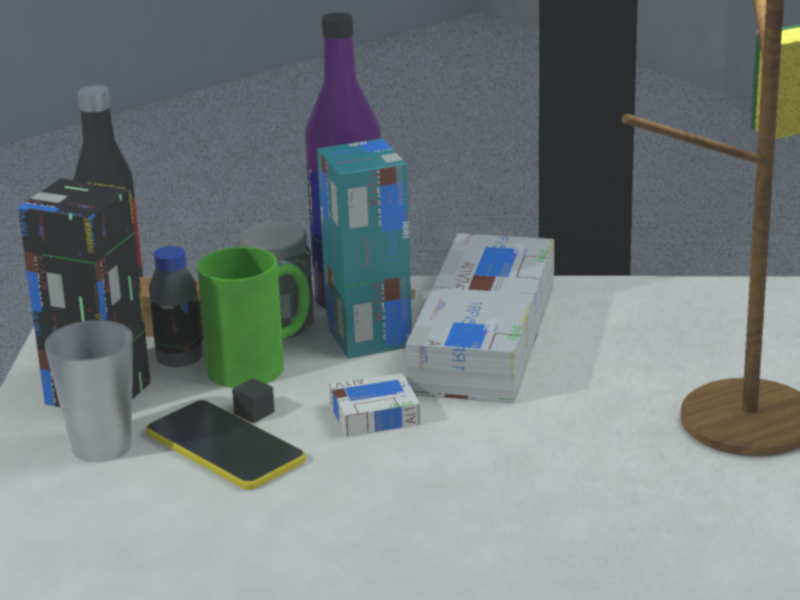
- How far away does the box seen at (481, 318) sit from the point where this was shot, in cm?
- Estimated at 173cm.
- What's the z-distance of the cube seen at (253, 400) from the camera, in cm?
- Maybe 166cm.
- The mug seen at (245, 314) — depth, in cm?
- I'd estimate 170cm.
- Work out how far pixel (434, 261) is from the camera's viewpoint. (in cm)
- Around 402cm.
- What's the depth of the phone seen at (226, 444) in this frame, in cm?
- About 163cm.
- which of pixel (769, 294) and pixel (74, 323) does the camera see from farther away
- The farther one is pixel (769, 294).
- Kindly provide the distance between the phone seen at (226, 444) and the mug seen at (245, 314). (in cm)
- 14cm
